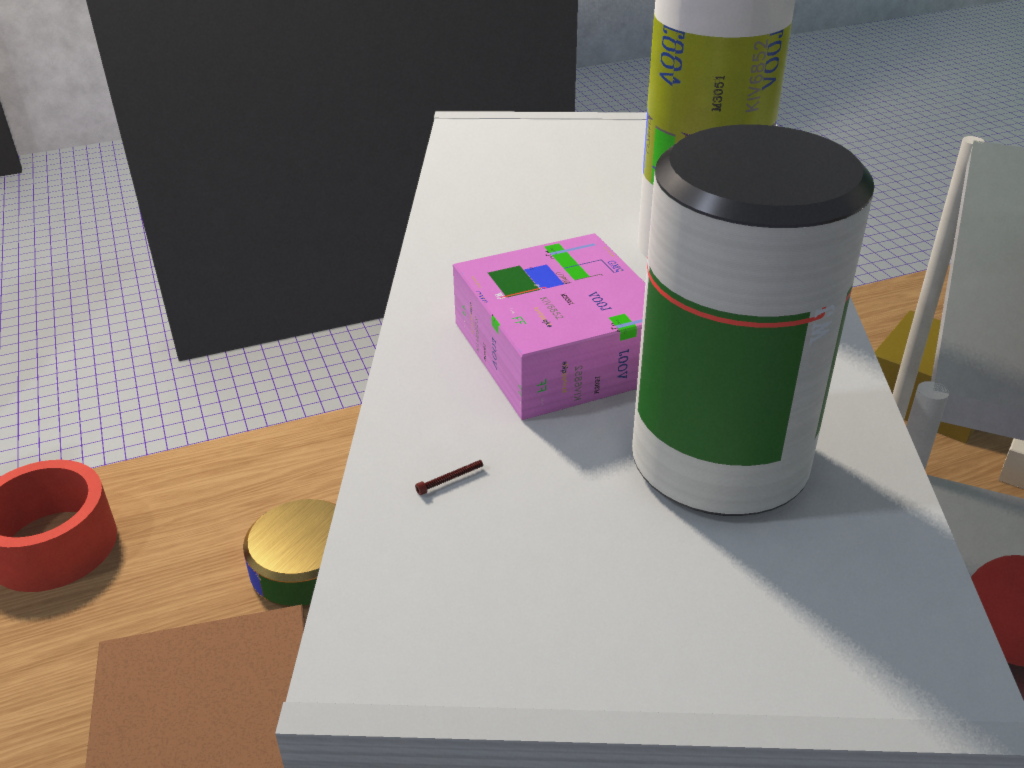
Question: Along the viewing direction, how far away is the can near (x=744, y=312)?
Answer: approx. 30.3cm

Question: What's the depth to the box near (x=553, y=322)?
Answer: approx. 40.1cm

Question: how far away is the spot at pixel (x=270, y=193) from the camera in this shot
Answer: approx. 195.4cm

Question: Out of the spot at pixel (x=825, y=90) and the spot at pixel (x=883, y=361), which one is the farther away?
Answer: the spot at pixel (x=825, y=90)

